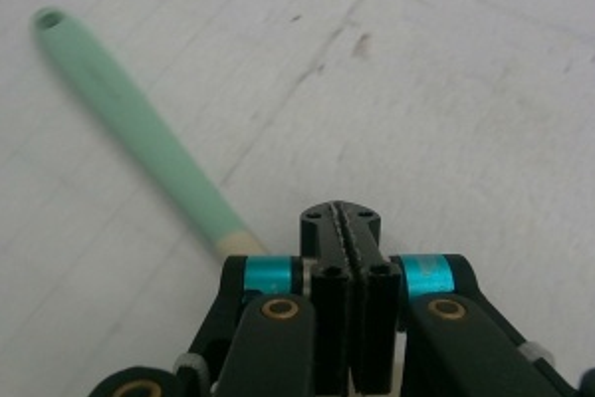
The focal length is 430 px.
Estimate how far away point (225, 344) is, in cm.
7.2
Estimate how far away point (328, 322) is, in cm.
7.6
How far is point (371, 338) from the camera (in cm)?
7.7
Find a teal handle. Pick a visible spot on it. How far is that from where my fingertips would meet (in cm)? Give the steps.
Where the fingertips would meet: pixel (325, 249), depth: about 11.2 cm
Teal handle: pixel (92, 70), depth: about 13.8 cm
Ahead = object depth - fingertip depth = 13.8 - 11.2 = 2.6 cm
Right of the fingertips: about -7.3 cm
Down from the fingertips: about -5.6 cm
Distance = sqrt(ahead^2 + right^2 + down^2) = sqrt(2.6^2 + (-7.3)^2 + (-5.6)^2) = 9.6 cm
